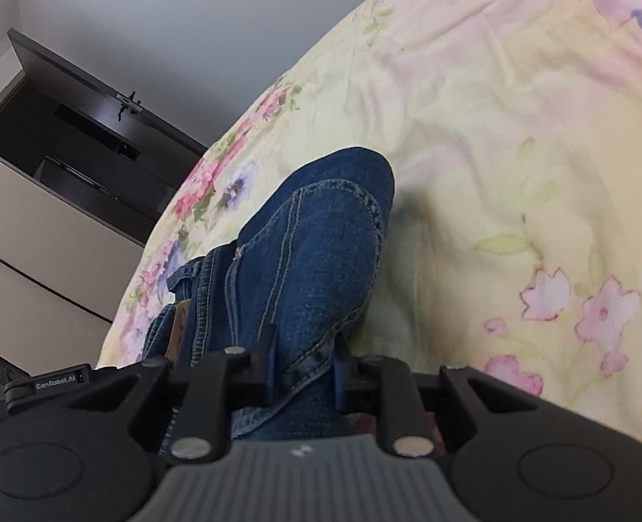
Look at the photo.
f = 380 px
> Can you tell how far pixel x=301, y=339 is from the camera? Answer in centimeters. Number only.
12.9
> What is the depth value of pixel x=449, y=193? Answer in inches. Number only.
8.1
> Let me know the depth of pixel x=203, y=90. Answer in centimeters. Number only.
218.1
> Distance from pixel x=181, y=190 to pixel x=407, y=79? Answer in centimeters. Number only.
70.9
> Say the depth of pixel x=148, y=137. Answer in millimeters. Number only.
2101
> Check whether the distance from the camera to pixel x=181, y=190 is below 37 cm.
No
